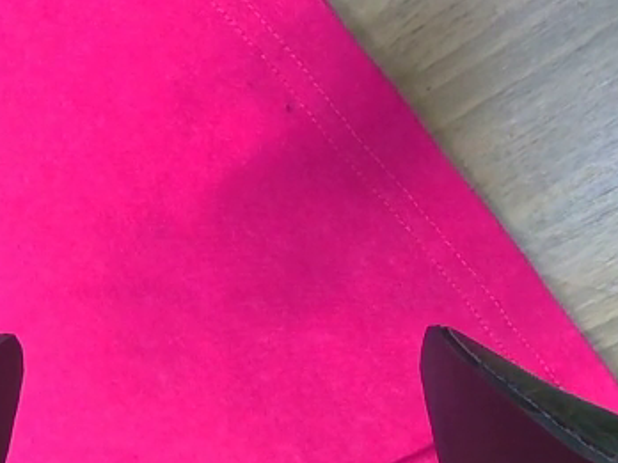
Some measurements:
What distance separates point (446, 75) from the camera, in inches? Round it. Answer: 8 in
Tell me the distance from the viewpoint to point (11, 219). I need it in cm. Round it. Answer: 22 cm
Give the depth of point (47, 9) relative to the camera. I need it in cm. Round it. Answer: 20 cm
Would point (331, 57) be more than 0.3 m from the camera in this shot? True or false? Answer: false
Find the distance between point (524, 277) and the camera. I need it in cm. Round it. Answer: 21 cm
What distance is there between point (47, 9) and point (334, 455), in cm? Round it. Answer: 17 cm
